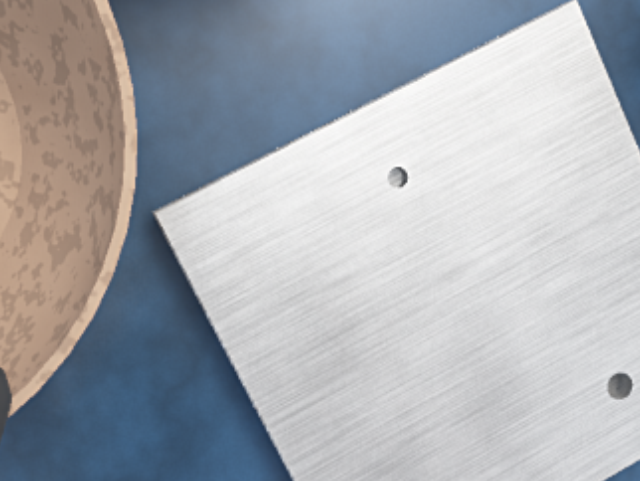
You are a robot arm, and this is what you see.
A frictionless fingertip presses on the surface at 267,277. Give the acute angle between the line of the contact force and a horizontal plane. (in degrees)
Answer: 90
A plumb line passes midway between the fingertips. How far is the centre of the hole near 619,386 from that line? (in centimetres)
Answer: 9
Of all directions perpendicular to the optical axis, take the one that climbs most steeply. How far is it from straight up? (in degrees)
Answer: 78
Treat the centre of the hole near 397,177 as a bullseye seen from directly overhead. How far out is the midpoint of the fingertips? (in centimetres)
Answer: 4
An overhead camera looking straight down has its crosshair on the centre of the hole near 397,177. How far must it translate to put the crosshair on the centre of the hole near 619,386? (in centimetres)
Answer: 8
